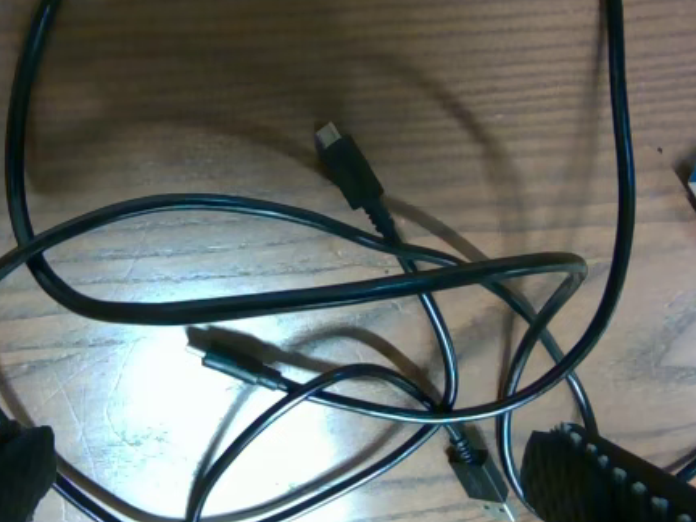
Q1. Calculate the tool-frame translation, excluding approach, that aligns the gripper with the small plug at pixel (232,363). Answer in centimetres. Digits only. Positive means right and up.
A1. -1.8, -2.9

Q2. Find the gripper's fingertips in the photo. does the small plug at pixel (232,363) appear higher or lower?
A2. higher

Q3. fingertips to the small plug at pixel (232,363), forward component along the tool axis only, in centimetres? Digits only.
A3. 6.7

